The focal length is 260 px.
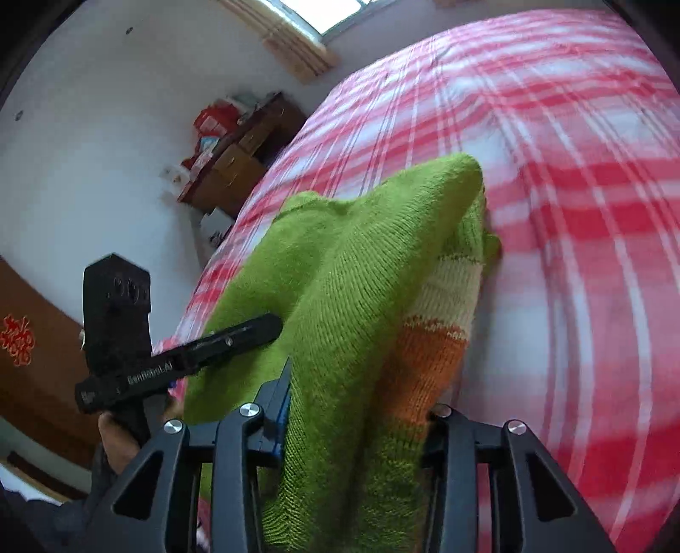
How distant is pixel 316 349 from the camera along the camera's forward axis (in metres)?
0.078

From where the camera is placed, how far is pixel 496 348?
4.34 inches

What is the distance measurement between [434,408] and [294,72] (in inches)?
91.63

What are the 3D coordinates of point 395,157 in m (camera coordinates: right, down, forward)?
(0.060, -0.151, 0.261)

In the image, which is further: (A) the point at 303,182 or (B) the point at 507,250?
(A) the point at 303,182

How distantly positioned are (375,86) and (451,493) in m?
0.765

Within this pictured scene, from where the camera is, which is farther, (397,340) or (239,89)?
(239,89)

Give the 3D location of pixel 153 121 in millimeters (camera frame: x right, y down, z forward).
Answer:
(-1616, -1470, 1423)

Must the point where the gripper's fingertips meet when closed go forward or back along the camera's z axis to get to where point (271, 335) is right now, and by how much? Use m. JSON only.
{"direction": "forward", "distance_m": 0.032}

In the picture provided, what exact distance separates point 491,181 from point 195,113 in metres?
2.646

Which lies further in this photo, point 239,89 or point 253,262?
point 239,89

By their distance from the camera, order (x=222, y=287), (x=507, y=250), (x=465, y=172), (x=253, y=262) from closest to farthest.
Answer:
1. (x=465, y=172)
2. (x=507, y=250)
3. (x=253, y=262)
4. (x=222, y=287)

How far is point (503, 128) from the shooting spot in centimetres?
16.6

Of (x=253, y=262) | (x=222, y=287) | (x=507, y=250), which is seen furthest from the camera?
(x=222, y=287)

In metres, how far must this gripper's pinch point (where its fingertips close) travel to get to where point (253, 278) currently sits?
0.108

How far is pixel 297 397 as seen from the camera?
0.076 m

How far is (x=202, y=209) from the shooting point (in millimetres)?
1762

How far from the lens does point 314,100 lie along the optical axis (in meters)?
1.817

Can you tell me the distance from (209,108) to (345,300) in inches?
95.85

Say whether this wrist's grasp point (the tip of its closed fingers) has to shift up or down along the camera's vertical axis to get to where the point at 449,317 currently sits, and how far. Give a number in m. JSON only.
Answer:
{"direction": "up", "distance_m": 0.028}

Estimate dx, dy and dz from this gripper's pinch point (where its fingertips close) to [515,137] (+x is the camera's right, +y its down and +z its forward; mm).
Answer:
(144, -166, 24)

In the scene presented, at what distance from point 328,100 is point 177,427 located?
3.684ft

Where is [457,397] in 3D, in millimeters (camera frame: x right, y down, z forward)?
(56, 51, 111)

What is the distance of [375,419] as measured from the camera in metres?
0.073

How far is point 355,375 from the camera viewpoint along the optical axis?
0.069m

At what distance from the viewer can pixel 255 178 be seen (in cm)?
161.4

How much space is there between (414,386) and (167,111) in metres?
2.686
